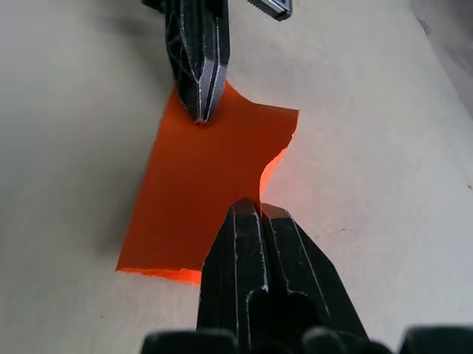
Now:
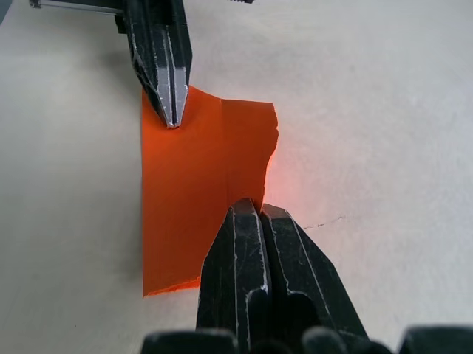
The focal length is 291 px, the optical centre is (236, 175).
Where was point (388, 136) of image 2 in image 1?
[376, 164]
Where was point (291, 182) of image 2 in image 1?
[304, 191]
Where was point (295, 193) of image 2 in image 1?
[308, 202]
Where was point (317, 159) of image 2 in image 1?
[324, 174]
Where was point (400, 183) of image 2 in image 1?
[384, 206]
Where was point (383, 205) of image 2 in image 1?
[372, 223]
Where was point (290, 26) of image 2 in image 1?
[302, 42]
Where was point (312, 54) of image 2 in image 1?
[319, 76]
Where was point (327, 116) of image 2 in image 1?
[331, 136]
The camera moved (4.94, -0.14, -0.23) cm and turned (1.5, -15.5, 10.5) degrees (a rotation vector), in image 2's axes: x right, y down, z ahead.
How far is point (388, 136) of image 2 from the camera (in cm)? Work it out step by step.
In image 1: (376, 164)
Lens distortion: small
Corrected for the turn = (376, 164) rotated by (-1.5, 15.5, -10.5) degrees = (485, 132)
Parallax in x = 485 - 388 = 97 px
Pixels from centre = 485 - 236 = 249 px
Depth = (focal length * move right - pixels from centre * move ahead) / parallax = (291 * 4.94 - 249 * (-0.23)) / 97 = (1437.54 - (-57.27)) / 97 = 1494.81 / 97 = 15.4 cm
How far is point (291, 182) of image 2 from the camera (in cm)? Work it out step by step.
In image 1: (304, 191)
Lens distortion: small
Corrected for the turn = (304, 191) rotated by (-1.5, 15.5, -10.5) degrees = (398, 179)
Parallax in x = 398 - 291 = 107 px
Pixels from centre = 398 - 236 = 162 px
Depth = (focal length * move right - pixels from centre * move ahead) / parallax = (291 * 4.94 - 162 * (-0.23)) / 107 = (1437.54 - (-37.26)) / 107 = 1474.8 / 107 = 13.8 cm
